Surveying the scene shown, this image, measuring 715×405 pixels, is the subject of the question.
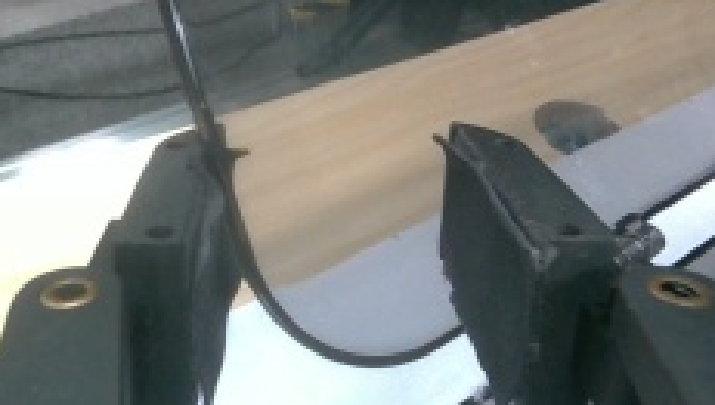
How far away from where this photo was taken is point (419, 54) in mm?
150

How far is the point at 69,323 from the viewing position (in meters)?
0.065

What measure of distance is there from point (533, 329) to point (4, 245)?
212mm

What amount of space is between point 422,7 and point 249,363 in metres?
0.114

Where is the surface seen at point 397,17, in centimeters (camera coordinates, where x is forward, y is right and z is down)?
(14.7, 0.9, -4.1)

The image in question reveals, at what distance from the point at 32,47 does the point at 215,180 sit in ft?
4.506

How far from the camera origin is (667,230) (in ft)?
0.438

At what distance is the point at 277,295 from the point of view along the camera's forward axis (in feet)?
0.357

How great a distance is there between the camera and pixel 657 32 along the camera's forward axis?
0.630 ft

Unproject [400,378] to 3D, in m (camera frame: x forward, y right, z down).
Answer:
(0.208, 0.012, 0.052)

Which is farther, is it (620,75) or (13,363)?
(620,75)

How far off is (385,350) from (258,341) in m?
0.092

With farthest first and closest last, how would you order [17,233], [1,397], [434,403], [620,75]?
[17,233] > [434,403] > [620,75] > [1,397]

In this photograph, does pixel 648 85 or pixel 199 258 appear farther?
pixel 648 85

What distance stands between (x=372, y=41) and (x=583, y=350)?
0.082m

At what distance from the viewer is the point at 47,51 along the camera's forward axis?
127.3cm

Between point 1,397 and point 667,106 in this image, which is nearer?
point 1,397

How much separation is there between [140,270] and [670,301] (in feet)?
0.182

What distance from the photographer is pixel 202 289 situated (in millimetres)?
81

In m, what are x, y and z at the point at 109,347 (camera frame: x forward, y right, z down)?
(0.062, -0.023, 0.014)

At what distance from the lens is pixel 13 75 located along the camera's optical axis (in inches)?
47.39

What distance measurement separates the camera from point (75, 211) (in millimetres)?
250

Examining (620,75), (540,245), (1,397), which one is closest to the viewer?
(1,397)
